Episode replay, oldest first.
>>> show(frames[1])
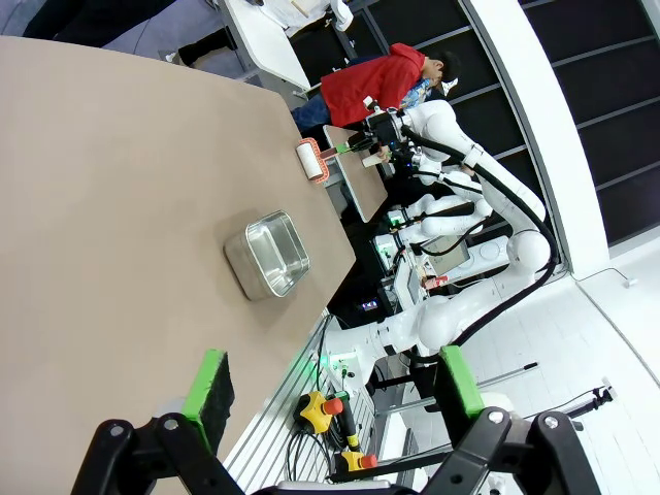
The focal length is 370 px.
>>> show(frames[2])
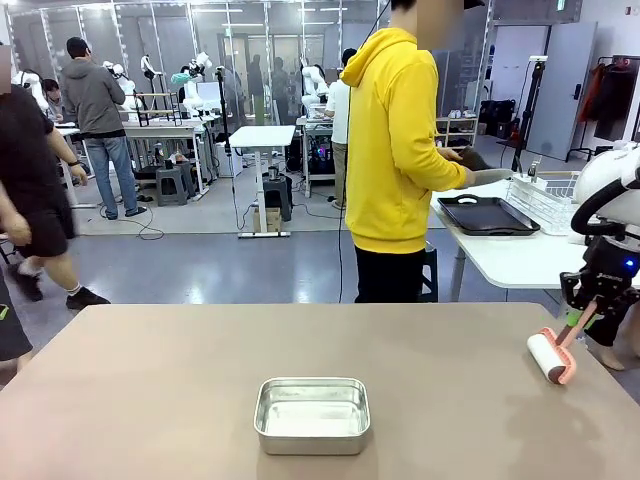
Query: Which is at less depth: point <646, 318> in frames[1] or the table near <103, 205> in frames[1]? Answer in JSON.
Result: {"estimate": "table near <103, 205> in frames[1]"}
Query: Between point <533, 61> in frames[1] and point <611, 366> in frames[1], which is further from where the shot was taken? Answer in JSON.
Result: {"estimate": "point <533, 61> in frames[1]"}
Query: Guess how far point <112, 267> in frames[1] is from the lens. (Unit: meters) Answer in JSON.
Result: {"estimate_m": 0.37}
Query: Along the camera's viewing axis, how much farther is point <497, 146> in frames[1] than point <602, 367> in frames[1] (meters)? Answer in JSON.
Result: {"estimate_m": 1.58}
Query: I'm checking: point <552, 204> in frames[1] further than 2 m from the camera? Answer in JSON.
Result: {"estimate": true}
